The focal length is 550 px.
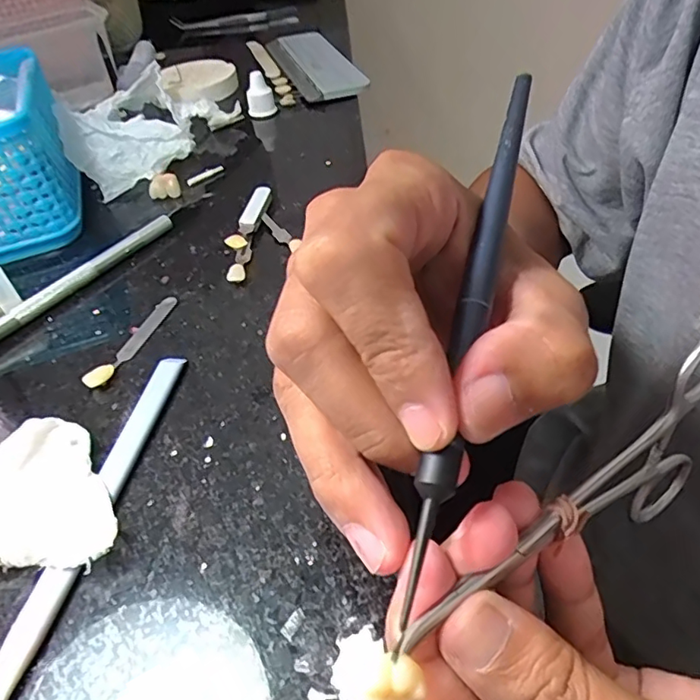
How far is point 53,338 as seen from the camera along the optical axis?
0.236 meters

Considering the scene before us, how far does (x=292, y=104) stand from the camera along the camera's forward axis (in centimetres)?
38.9

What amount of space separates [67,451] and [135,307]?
0.273 feet

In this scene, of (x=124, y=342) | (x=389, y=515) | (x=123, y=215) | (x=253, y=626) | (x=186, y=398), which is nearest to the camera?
(x=389, y=515)

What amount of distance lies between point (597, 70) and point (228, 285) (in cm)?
23.5

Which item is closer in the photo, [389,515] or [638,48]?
[389,515]

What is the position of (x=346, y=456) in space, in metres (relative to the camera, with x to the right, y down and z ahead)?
(-0.001, 0.025, 0.126)

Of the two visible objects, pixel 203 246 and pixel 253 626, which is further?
pixel 203 246

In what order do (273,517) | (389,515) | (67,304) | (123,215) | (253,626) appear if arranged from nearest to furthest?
1. (389,515)
2. (253,626)
3. (273,517)
4. (67,304)
5. (123,215)

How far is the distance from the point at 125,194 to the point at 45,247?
5.7 centimetres

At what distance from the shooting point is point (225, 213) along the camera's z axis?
0.293 m

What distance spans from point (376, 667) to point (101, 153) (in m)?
0.295

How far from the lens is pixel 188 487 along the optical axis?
0.176m

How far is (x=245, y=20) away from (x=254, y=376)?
0.576 meters

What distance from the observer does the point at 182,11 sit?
0.620 metres

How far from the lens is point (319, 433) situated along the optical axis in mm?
128

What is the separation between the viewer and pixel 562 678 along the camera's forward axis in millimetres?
112

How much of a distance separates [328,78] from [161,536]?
35.1 cm

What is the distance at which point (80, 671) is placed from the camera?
0.140m

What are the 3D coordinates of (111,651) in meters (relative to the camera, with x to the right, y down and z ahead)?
(-0.062, 0.078, 0.143)

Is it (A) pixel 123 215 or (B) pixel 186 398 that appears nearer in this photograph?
(B) pixel 186 398

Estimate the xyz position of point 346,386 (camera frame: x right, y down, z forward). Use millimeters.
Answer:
(-1, 8, 118)

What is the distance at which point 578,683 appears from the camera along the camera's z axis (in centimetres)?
11.2
